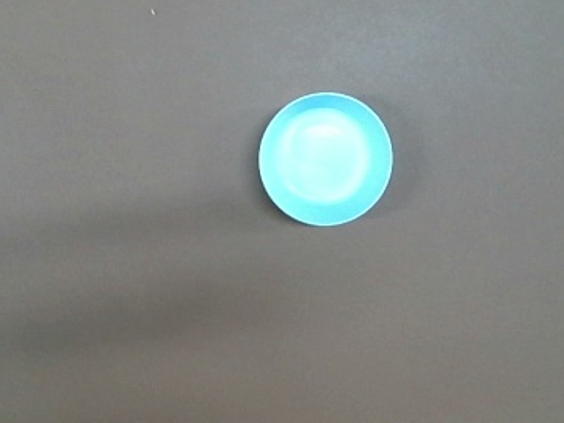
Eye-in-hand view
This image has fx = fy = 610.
### Can you estimate how wide the light blue bowl seen at 326,155 actually is?
A: 5 in
B: 3 in
A

### Estimate depth: the light blue bowl seen at 326,155.
A: 23 in
B: 37 in
C: 14 in
D: 60 in
A

